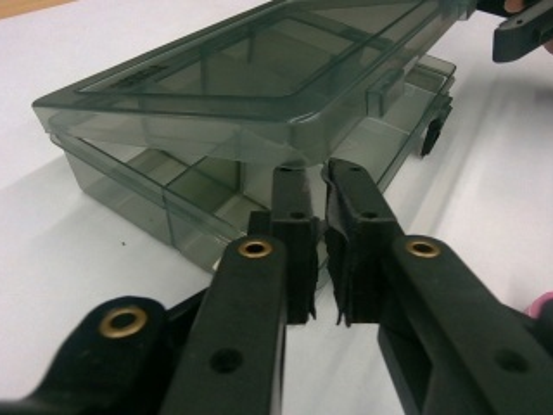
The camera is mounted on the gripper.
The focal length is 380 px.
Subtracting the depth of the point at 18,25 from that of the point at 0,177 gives -0.113 meters.
